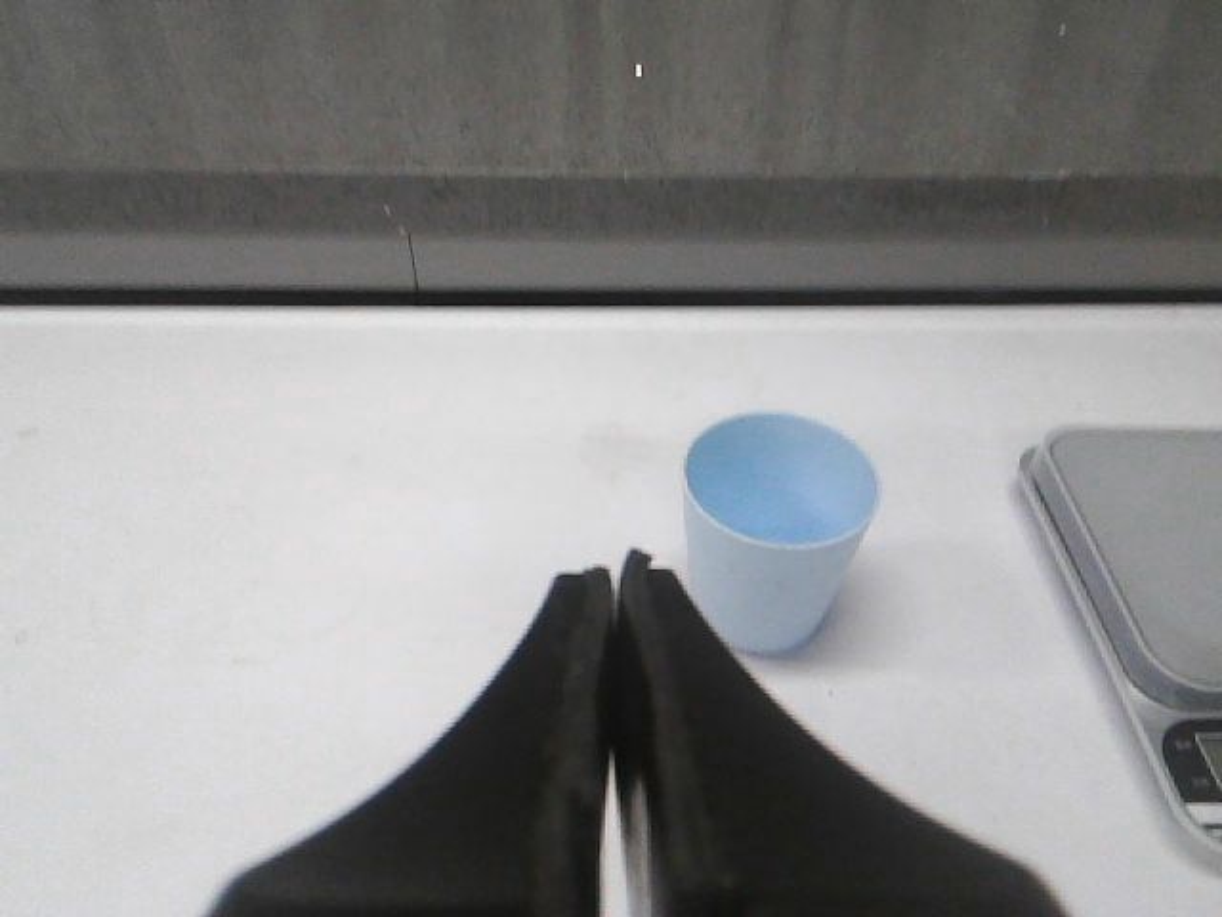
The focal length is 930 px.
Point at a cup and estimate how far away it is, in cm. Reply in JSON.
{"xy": [778, 488], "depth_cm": 41.2}
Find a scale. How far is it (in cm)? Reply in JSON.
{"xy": [1127, 501], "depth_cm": 41.7}
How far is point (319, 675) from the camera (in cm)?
38.6
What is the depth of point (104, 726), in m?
0.366
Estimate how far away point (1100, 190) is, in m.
0.541
